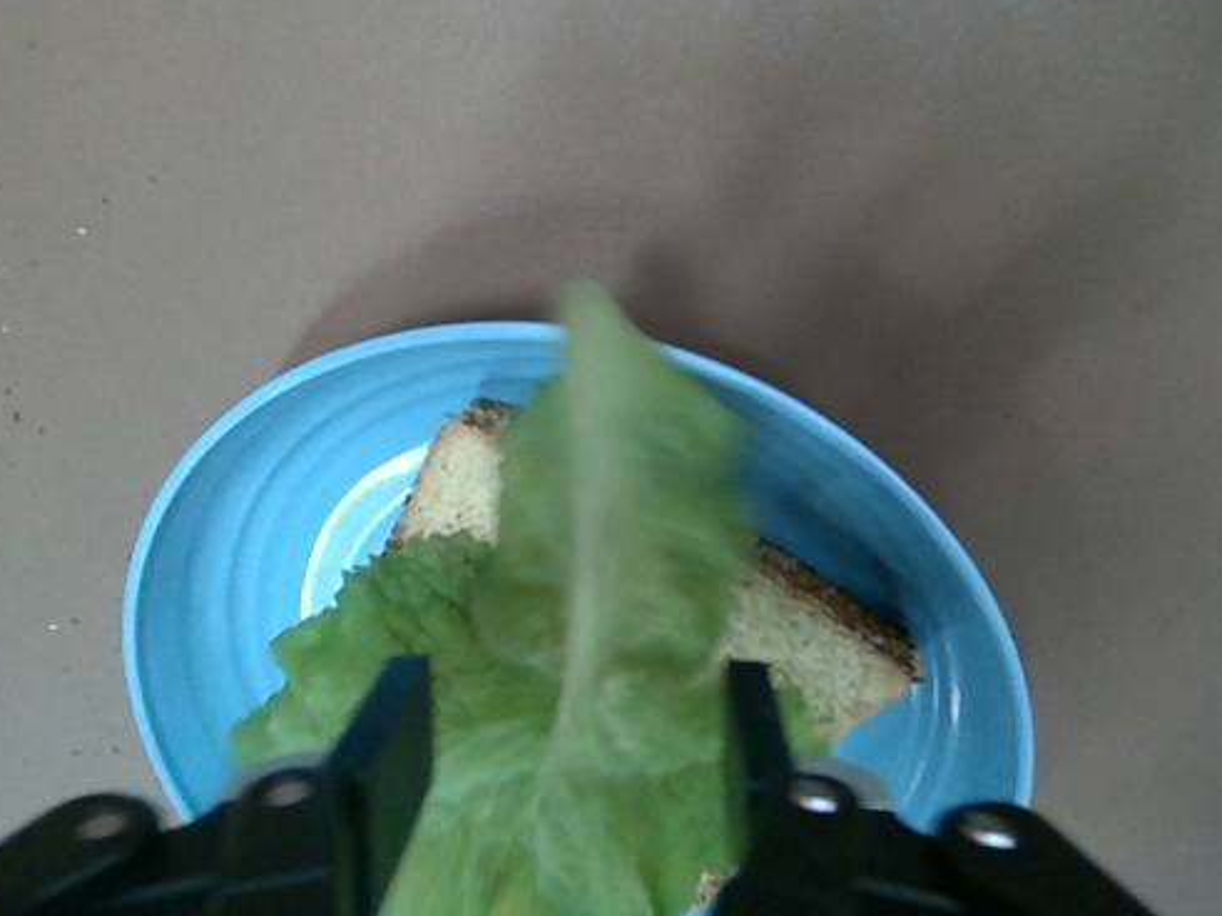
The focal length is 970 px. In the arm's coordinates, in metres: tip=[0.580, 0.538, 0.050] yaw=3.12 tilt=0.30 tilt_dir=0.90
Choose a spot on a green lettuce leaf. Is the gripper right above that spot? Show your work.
Green lettuce leaf: pixel (591, 608)
Spot straight below the gripper: (582, 713)
Error right in the image ≈ 0.003 m
Error up in the image ≈ 0.024 m
Image right, in the arm's axes = (cos(yaw), sin(yaw)) = (cos(3.12), sin(3.12)) = (-1.000, 0.022)
Image up, in the arm's axes = (-sin(yaw), cos(yaw)) = (-0.022, -1.000)
Move = error right × image right + error up × image up = 0.003 × (-1.000, 0.022) + 0.024 × (-0.022, -1.000) = (-0.004, -0.024) m
Target = tip + move = (0.580, 0.538) + (-0.004, -0.024) = (0.576, 0.514) m
Distance to move = √((-0.004)² + (-0.024)²) = 0.024 m
Lined up (within 0.02 m)? 0.024 ≥ 0.02, so no
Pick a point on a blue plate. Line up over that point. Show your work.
Blue plate: pixel (217, 583)
Spot straight below the gripper: (582, 713)
Error right in the image ≈ -0.093 m
Error up in the image ≈ -0.007 m, ignoring height (the point only appears above the landing spot because of the viewpoint)
Image right, in the arm's axes = (cos(yaw), sin(yaw)) = (cos(3.12), sin(3.12)) = (-1.000, 0.022)
Image up, in the arm's axes = (-sin(yaw), cos(yaw)) = (-0.022, -1.000)
Move = error right × image right + error up × image up = -0.093 × (-1.000, 0.022) + (-0.007) × (-0.022, -1.000) = (0.093, 0.005) m
Target = tip + move = (0.580, 0.538) + (0.093, 0.005) = (0.673, 0.543) m
Distance to move = √(0.093² + 0.005²) = 0.093 m
Already lined up (within 0.02 m)? 0.093 ≥ 0.02, so no
